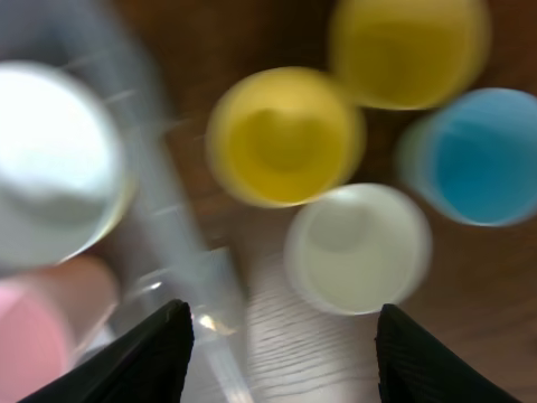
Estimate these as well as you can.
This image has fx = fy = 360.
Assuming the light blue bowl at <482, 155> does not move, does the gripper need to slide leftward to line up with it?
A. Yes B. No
B
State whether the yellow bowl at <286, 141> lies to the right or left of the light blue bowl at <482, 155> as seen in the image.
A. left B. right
A
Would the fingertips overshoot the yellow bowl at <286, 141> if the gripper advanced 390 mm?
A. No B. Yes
B
